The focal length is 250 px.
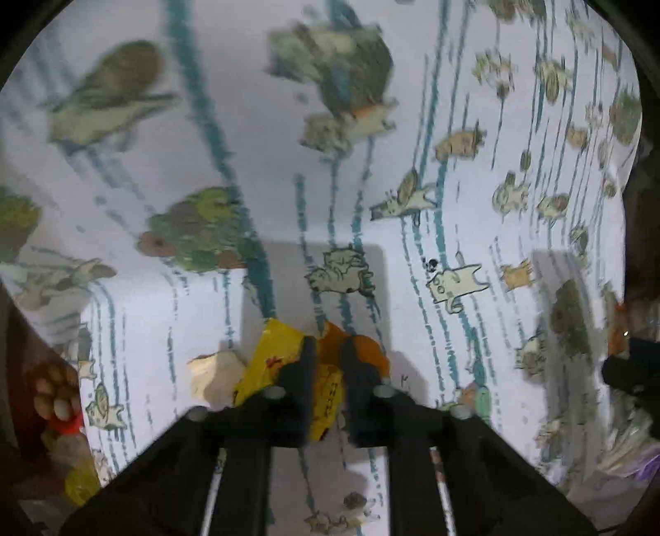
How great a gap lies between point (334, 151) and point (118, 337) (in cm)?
19.7

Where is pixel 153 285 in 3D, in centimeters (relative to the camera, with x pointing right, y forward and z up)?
(-12.3, 14.8, -0.5)

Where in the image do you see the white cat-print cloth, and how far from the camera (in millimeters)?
[268,136], 77 millimeters

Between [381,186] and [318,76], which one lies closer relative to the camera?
[318,76]

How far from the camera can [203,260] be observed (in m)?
0.139

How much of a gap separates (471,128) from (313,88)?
109 millimetres

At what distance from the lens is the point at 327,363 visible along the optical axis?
0.125 meters

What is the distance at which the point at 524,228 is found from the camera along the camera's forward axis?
6.65 inches

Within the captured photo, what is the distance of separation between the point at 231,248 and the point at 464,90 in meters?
0.159

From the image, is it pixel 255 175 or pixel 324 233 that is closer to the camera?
pixel 255 175

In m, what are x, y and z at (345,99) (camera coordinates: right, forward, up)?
(0.006, 0.073, 0.063)

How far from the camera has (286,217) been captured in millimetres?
130

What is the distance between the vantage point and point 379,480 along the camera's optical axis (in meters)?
0.116

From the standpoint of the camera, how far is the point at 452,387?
0.138 meters

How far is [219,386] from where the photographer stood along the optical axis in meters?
0.135

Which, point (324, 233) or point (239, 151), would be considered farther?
point (324, 233)

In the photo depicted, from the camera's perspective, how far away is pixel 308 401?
0.075 meters

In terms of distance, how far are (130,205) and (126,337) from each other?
12.0 centimetres
